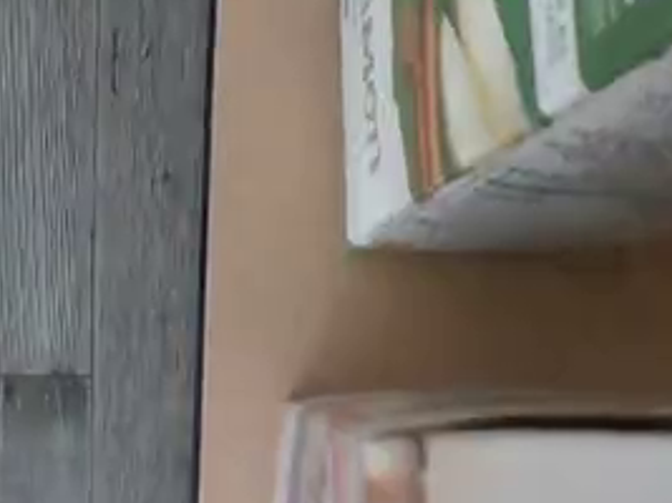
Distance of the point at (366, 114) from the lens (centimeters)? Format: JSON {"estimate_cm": 28.5}
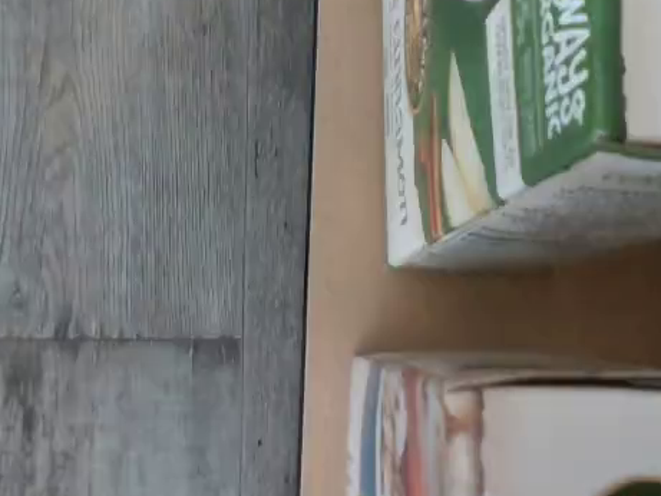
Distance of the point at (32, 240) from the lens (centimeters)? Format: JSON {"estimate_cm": 39.8}
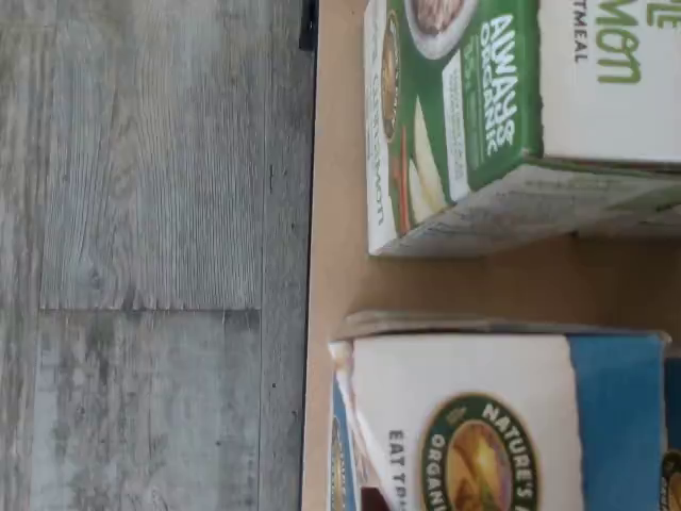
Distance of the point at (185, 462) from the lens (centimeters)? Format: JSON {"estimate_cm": 38.9}
